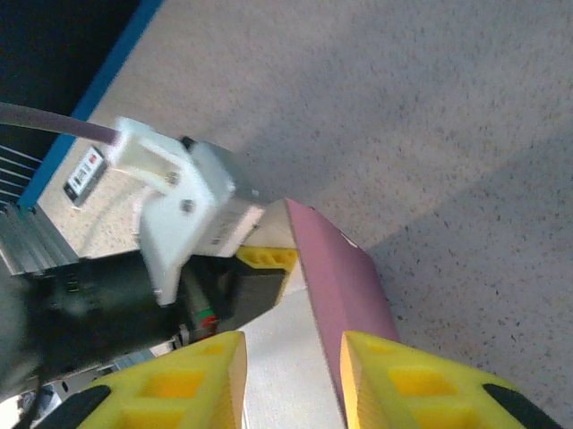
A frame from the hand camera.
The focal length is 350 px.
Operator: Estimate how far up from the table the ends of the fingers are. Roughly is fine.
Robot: 21 centimetres.
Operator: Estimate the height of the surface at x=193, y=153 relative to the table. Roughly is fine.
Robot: 19 centimetres.
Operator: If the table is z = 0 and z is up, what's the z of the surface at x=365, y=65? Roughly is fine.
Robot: 0 centimetres.
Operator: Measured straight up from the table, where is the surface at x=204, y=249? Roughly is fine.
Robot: 18 centimetres.
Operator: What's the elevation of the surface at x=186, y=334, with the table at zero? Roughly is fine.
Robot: 16 centimetres.
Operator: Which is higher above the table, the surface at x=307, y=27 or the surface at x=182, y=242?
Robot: The surface at x=182, y=242.
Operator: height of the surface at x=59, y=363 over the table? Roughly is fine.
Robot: 19 centimetres.
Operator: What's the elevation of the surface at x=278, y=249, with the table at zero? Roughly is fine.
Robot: 10 centimetres.
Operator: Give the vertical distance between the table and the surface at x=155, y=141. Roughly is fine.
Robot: 20 centimetres.
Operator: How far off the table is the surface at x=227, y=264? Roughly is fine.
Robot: 14 centimetres.
